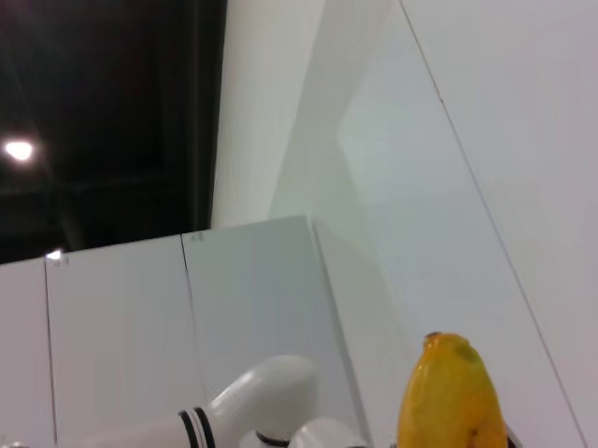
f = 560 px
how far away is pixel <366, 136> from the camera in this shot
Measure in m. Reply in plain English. It's 1.14 meters away.
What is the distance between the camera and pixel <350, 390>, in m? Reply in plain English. Somewhere near 1.49 meters.
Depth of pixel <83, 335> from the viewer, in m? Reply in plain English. Approximately 1.51 meters.
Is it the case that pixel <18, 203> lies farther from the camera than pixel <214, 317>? yes
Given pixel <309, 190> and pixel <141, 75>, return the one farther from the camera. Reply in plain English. Pixel <141, 75> is more distant.
